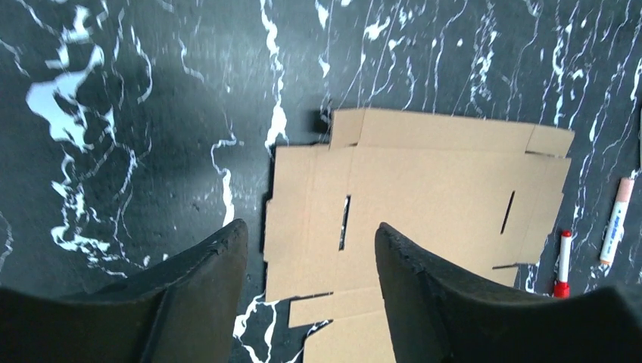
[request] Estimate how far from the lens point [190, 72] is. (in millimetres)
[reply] 200mm
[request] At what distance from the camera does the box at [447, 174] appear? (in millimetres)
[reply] 299mm
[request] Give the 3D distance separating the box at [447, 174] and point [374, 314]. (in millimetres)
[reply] 150mm
